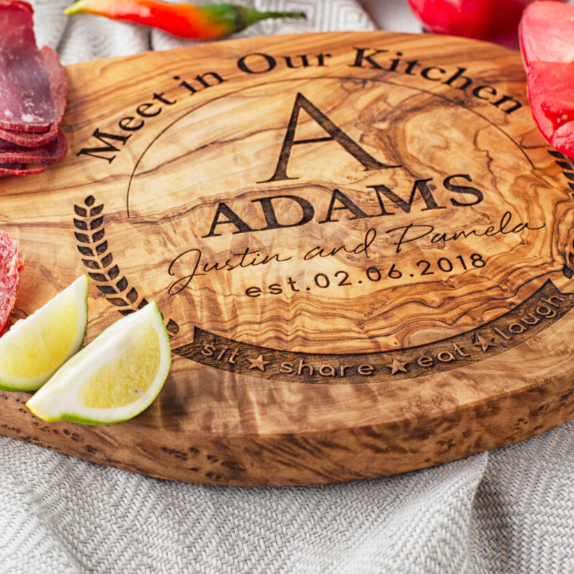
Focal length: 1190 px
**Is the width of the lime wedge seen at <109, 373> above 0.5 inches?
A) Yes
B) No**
A)

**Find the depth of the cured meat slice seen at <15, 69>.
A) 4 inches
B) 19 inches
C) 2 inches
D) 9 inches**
B)

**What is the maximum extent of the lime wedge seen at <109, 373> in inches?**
2 inches

